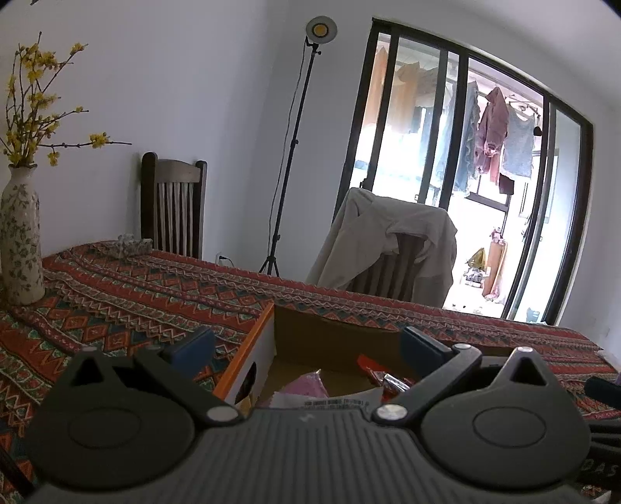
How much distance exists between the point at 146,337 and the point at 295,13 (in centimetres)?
218.7

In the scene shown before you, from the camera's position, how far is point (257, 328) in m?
0.264

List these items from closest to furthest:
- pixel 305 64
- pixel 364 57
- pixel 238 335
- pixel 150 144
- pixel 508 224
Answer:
pixel 238 335 → pixel 150 144 → pixel 305 64 → pixel 364 57 → pixel 508 224

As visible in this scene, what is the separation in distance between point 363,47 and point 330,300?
1.933 meters

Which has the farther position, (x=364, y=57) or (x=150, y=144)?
(x=364, y=57)

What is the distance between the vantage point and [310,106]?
1705mm

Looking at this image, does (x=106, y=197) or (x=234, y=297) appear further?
(x=106, y=197)

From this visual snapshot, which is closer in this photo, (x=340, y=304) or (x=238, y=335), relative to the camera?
(x=238, y=335)

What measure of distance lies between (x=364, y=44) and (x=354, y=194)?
137.2 cm

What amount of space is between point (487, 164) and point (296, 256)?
251.9 cm

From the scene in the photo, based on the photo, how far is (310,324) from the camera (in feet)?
1.059

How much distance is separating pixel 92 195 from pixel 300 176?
1.408 m

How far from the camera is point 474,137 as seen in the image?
2.224 metres

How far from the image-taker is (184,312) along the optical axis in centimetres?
38.9

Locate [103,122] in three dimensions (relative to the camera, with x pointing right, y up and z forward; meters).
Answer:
(-0.464, 0.309, 0.484)

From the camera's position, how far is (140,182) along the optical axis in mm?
705

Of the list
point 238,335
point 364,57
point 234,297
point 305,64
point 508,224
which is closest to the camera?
point 238,335

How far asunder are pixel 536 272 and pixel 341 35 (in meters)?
2.573

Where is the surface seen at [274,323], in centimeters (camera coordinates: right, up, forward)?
(-3.8, -7.4, 32.7)

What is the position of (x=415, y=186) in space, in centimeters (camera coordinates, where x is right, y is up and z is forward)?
(77.7, 52.6, 196.5)

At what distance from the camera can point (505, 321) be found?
60.3cm

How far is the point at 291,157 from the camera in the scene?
1.608 metres

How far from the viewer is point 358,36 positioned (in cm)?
159.9
